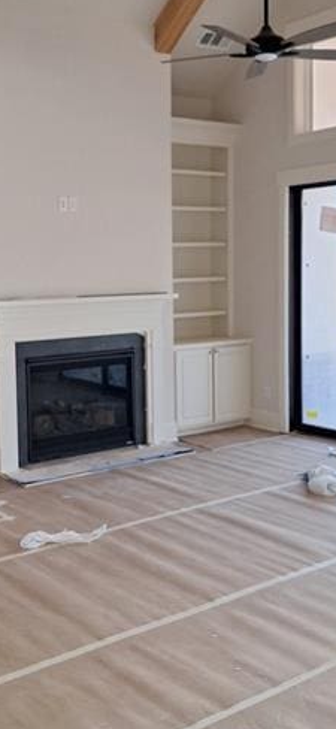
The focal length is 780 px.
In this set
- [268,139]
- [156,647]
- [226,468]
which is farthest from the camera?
[268,139]

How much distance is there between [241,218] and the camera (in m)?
7.09

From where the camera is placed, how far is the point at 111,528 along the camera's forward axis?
4431mm

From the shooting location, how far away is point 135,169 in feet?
20.2

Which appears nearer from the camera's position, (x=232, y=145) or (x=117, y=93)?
(x=117, y=93)

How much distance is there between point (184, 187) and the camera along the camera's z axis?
7237 mm

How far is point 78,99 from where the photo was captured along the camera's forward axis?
5.78 metres

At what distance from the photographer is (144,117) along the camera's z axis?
6155mm

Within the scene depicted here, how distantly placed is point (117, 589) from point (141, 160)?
12.1ft

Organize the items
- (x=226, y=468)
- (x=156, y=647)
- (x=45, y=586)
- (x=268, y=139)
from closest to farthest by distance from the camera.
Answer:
(x=156, y=647)
(x=45, y=586)
(x=226, y=468)
(x=268, y=139)

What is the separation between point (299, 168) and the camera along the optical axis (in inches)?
254

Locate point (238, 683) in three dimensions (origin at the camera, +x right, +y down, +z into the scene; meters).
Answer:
(0.25, 1.13, 2.85)

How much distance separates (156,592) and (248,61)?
4870 mm

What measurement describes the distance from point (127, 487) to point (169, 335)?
5.38 feet

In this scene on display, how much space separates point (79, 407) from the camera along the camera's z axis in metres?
6.09

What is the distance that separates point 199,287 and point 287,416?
1505mm

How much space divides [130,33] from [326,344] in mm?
2953

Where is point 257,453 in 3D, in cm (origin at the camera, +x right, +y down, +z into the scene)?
(69, 69, 613)

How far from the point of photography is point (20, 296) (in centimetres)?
559

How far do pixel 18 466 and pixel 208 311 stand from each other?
2.51 meters

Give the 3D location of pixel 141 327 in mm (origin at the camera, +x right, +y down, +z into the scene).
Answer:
(-216, -295, 6239)

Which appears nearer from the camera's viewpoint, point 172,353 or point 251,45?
point 251,45
